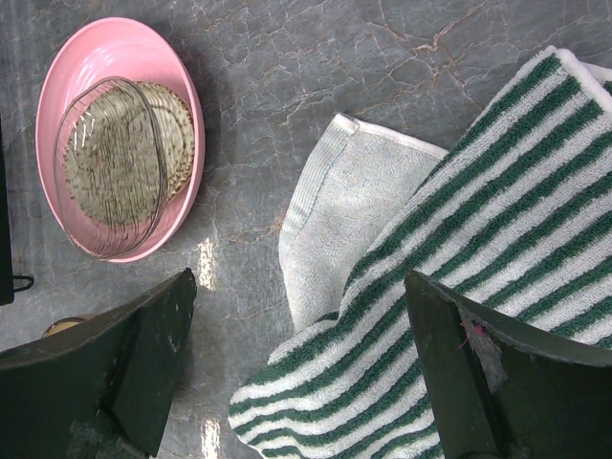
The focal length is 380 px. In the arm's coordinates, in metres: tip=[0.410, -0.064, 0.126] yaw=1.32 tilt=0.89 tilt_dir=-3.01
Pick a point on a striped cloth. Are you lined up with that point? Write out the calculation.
Striped cloth: at (509, 222)
Spot straight below the gripper: (358, 257)
Error right in the picture: about 0.080 m
Error up in the picture: about 0.022 m
Picture right, in the arm's axes = (cos(yaw), sin(yaw)) = (cos(1.32), sin(1.32)) = (0.248, 0.969)
Picture up, in the arm's axes = (-sin(yaw), cos(yaw)) = (-0.969, 0.248)
Move = error right * picture right + error up * picture up = 0.080 * (0.248, 0.969) + 0.022 * (-0.969, 0.248) = (-0.001, 0.083) m
Target = tip + move = (0.410, -0.064) + (-0.001, 0.083) = (0.409, 0.019) m
Distance to move = sqrt((-0.001)^2 + 0.083^2) = 0.083 m
Lined up (within 0.02 m)? 0.083 >= 0.02, so no
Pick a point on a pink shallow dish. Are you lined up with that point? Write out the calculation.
Pink shallow dish: at (113, 47)
Spot straight below the gripper: (358, 257)
Error right in the picture: about -0.219 m
Error up in the picture: about 0.167 m
Picture right, in the arm's axes = (cos(yaw), sin(yaw)) = (cos(1.32), sin(1.32)) = (0.248, 0.969)
Picture up, in the arm's axes = (-sin(yaw), cos(yaw)) = (-0.969, 0.248)
Move = error right * picture right + error up * picture up = -0.219 * (0.248, 0.969) + 0.167 * (-0.969, 0.248) = (-0.216, -0.171) m
Target = tip + move = (0.410, -0.064) + (-0.216, -0.171) = (0.194, -0.235) m
Distance to move = sqrt((-0.216)^2 + (-0.171)^2) = 0.275 m
Lined up (within 0.02 m)? 0.275 >= 0.02, so no
